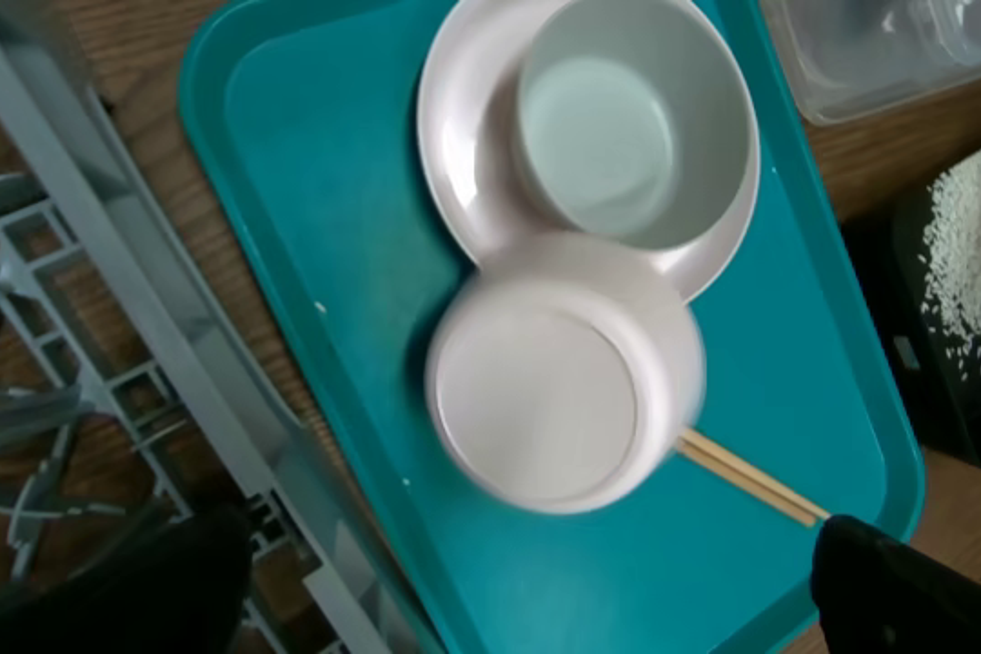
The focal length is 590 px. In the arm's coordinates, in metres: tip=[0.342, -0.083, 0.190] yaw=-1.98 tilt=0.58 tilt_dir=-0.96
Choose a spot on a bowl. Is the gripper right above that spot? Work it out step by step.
Bowl: pixel (587, 411)
Going straight down, the gripper lands at: (399, 410)
Error right in the picture ~ 0.043 m
Error up in the picture ~ 0.011 m
Picture right, in the arm's axes = (cos(yaw), sin(yaw)) = (cos(-1.98), sin(-1.98)) = (-0.398, -0.917)
Picture up, in the arm's axes = (-sin(yaw), cos(yaw)) = (0.917, -0.398)
Move = error right * picture right + error up * picture up = 0.043 * (-0.398, -0.917) + 0.011 * (0.917, -0.398) = (-0.007, -0.044) m
Target = tip + move = (0.342, -0.083) + (-0.007, -0.044) = (0.335, -0.127) m
Length of the move = sqrt((-0.007)**2 + (-0.044)**2) = 0.045 m
Lined up (within 0.02 m)? 0.045 >= 0.02, so no
